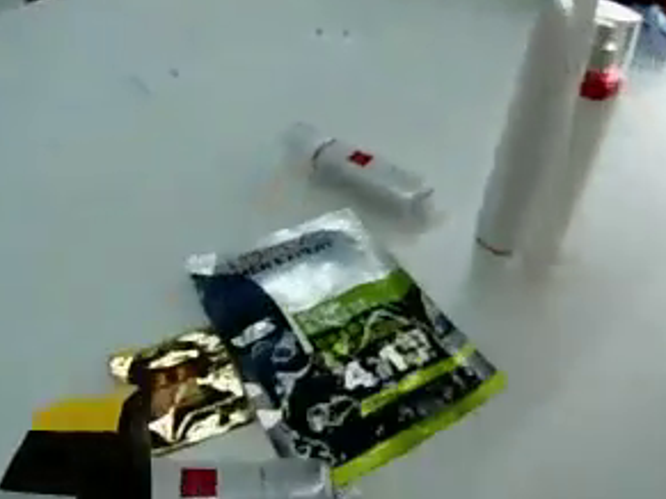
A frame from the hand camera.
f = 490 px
**Question:** In this picture, how far from the camera is the point at (433, 33)?
**Answer:** About 0.608 m

**Question:** What's the as-the-crow-flies distance from the point at (259, 301) to the point at (300, 381)?
**Answer:** About 0.056 m

**Question:** Which object has the greater depth, the point at (26, 225) or the point at (605, 314)?
**Answer:** The point at (26, 225)

**Question:** What's the camera depth reading for the point at (300, 381)?
**Answer:** About 0.238 m

